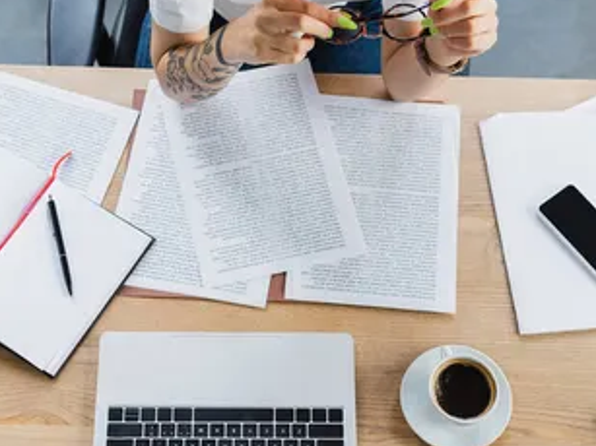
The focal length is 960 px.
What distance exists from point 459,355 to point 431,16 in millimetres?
385

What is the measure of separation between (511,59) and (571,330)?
4.11 ft

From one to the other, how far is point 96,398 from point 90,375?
0.03 m

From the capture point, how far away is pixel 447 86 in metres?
1.26

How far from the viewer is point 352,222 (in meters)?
1.17

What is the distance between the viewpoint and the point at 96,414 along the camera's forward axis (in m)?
1.06

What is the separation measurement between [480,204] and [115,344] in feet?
1.54

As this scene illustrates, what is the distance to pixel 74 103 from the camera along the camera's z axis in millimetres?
1221

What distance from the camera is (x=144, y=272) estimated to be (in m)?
1.13

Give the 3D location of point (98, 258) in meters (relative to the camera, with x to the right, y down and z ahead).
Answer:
(-0.23, 0.04, 1.12)

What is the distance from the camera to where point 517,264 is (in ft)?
3.77

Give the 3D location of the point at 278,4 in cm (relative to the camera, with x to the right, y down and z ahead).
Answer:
(-2, -25, 108)

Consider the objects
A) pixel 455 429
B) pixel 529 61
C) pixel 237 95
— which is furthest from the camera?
pixel 529 61

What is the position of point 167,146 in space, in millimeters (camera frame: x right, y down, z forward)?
(-163, -96, 1200)

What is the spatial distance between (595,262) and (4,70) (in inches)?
30.6

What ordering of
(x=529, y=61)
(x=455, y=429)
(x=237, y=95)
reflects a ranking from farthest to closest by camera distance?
(x=529, y=61), (x=237, y=95), (x=455, y=429)

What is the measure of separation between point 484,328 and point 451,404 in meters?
0.12

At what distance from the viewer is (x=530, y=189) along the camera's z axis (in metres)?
1.20

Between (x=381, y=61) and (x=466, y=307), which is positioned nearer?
(x=466, y=307)

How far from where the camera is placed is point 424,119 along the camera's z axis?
48.6 inches

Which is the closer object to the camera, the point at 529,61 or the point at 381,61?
the point at 381,61

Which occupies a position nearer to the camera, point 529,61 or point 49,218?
point 49,218

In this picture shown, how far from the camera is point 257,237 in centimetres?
115
